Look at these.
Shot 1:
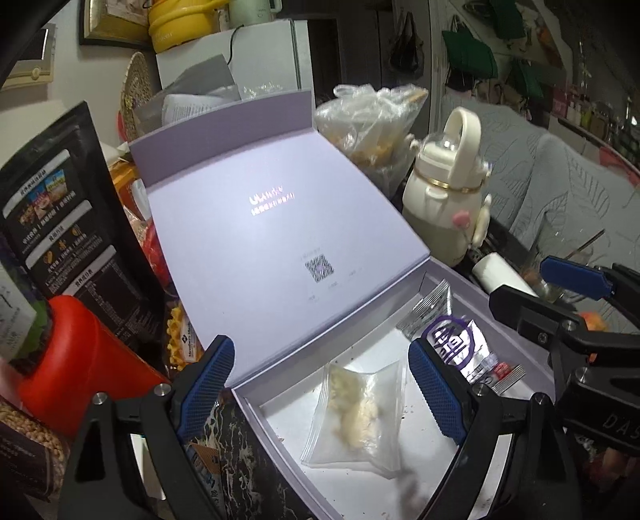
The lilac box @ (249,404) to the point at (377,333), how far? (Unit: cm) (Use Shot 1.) I'd say 13.9 cm.
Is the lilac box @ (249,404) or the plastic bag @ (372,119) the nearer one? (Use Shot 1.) The lilac box is closer to the camera.
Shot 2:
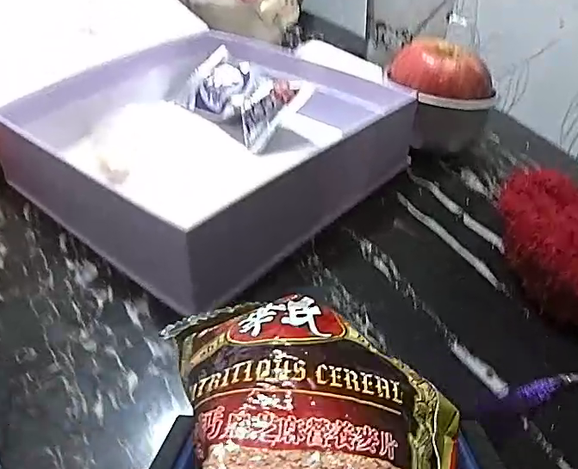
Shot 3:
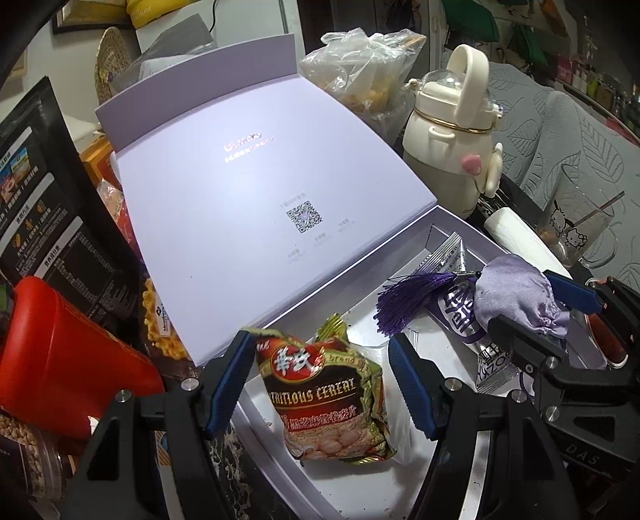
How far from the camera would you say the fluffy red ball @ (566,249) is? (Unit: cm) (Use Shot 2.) 25.6 cm from the camera.
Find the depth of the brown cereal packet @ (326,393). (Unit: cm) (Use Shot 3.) The brown cereal packet @ (326,393) sits about 9.9 cm away.
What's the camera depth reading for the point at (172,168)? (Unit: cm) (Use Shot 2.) I'd say 37.1 cm.
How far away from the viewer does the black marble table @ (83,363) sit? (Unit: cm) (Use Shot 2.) I'd say 23.8 cm.
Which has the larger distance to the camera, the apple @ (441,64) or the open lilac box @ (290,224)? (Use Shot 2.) The farther one is the apple.
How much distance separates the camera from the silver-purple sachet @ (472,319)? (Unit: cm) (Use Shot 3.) 14.7 cm or so.
